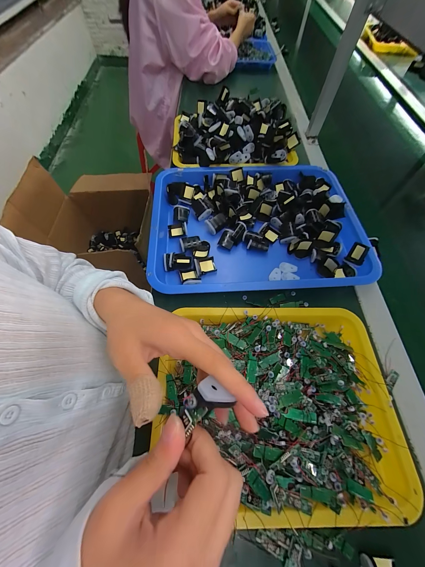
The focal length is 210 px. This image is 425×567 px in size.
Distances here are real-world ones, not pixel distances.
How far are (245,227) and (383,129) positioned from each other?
0.918 m

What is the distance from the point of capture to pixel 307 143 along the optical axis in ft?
2.131

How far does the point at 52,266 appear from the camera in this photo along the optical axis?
0.881ft

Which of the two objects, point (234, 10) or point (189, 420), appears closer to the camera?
point (189, 420)

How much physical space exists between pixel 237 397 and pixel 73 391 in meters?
0.144

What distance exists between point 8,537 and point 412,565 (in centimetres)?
40.8

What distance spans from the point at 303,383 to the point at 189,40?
1.134 m

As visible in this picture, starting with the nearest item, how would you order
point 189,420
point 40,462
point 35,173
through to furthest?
point 189,420 → point 40,462 → point 35,173

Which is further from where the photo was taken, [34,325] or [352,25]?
[352,25]

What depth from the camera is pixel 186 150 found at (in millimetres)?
549

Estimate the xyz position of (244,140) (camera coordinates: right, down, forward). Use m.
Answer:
(0.083, -0.370, 0.541)

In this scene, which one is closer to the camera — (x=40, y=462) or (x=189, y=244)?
(x=40, y=462)

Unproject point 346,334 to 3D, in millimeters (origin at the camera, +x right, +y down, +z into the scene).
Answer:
(231, 87, 360)

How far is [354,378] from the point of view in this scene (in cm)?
32.2

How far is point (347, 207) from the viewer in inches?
18.07

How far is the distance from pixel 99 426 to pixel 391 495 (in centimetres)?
35.2

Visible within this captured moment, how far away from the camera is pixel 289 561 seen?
0.239 m

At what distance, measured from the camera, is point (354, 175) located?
42.33 inches

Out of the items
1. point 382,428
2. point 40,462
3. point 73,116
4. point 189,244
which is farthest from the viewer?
point 73,116

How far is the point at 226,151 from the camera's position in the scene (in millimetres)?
515

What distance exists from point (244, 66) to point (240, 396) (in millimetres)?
1215

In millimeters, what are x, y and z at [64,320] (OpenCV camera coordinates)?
(-143, 36, 202)

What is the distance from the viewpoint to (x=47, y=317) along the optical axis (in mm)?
191
